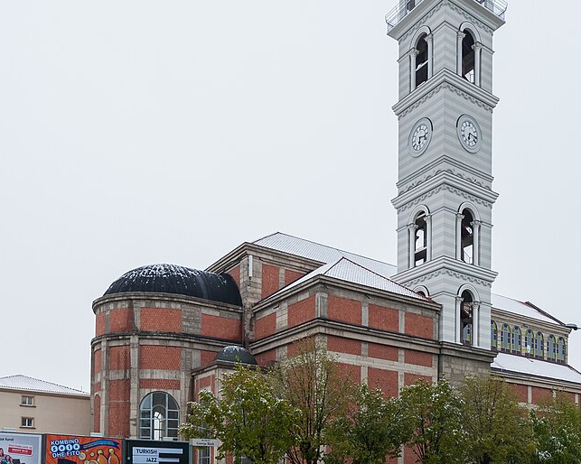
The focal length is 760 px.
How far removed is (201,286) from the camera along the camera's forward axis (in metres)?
64.9

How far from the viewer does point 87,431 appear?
72.4 m

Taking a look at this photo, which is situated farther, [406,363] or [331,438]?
[406,363]

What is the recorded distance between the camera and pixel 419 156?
7001 cm

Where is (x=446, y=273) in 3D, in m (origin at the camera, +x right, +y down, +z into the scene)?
(13.63, 3.66, 64.91)

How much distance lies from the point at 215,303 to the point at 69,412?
23.9 m

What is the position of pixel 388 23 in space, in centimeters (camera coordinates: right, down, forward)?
(1026, -2196, 7843)

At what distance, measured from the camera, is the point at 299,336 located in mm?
56109

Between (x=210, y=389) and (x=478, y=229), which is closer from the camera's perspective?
(x=210, y=389)

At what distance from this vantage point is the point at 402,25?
248ft

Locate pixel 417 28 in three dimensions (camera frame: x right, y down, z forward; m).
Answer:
(12.51, -20.15, 73.61)

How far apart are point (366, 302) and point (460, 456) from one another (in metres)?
16.6

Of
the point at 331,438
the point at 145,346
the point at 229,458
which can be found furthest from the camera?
the point at 145,346

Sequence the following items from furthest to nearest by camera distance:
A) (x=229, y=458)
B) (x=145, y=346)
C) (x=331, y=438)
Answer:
(x=145, y=346) → (x=229, y=458) → (x=331, y=438)

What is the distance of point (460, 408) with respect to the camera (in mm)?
43780

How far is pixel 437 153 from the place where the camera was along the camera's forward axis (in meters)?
67.1

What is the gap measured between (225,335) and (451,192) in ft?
76.4

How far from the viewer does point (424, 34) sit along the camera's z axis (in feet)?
238

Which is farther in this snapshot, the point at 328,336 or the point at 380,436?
the point at 328,336

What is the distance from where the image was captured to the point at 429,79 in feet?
226

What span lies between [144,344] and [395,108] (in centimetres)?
3318

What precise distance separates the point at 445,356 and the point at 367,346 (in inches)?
329

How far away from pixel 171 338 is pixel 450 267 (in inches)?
956
